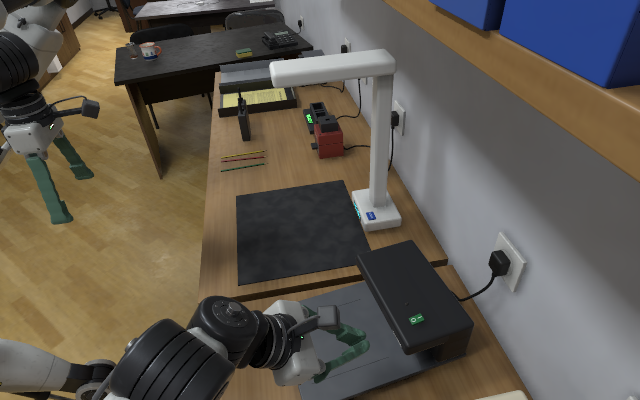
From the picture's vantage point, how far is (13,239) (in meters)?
2.409

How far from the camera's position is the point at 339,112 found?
1.734 metres

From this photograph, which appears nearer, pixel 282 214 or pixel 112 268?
pixel 282 214

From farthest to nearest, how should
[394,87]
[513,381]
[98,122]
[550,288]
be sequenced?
[98,122]
[394,87]
[513,381]
[550,288]

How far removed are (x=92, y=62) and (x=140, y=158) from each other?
2785 millimetres

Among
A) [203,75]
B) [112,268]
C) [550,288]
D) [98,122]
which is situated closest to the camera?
[550,288]

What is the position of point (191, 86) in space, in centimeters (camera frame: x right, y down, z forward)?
(-101.2, -89.4, 311.7)

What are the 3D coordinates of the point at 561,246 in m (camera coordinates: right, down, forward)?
(0.372, 0.072, 0.609)

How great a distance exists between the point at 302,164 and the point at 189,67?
143.3 centimetres

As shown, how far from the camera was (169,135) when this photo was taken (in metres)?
3.347

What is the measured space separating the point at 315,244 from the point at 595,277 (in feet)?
2.213

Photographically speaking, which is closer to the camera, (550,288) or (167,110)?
(550,288)

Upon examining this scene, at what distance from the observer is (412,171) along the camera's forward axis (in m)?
1.207

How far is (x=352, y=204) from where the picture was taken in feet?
4.017

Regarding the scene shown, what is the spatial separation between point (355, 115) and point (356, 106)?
0.088m

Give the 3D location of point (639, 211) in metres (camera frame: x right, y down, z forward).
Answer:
(0.378, 0.014, 0.468)

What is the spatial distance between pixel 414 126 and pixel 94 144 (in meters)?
3.059

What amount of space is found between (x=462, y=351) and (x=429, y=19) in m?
0.714

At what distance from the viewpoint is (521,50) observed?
179 mm

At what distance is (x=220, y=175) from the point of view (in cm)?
139.9

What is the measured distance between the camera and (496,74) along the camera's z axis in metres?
0.200

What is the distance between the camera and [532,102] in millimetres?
177

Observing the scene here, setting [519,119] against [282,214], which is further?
[282,214]
